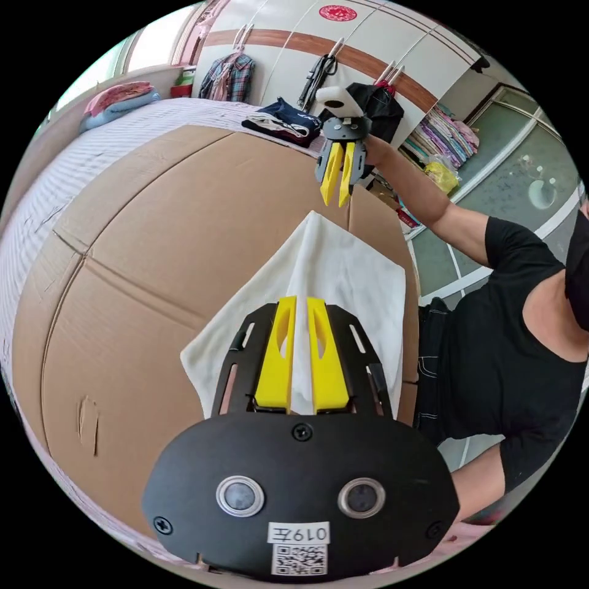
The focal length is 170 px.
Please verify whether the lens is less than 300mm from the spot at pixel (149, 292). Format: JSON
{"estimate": true}
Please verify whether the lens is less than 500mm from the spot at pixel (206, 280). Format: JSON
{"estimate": true}
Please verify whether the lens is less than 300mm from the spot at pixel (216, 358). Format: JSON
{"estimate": true}
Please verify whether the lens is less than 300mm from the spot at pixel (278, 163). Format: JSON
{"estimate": false}
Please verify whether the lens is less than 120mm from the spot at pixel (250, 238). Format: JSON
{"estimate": false}
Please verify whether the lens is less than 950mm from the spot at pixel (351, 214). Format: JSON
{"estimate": true}
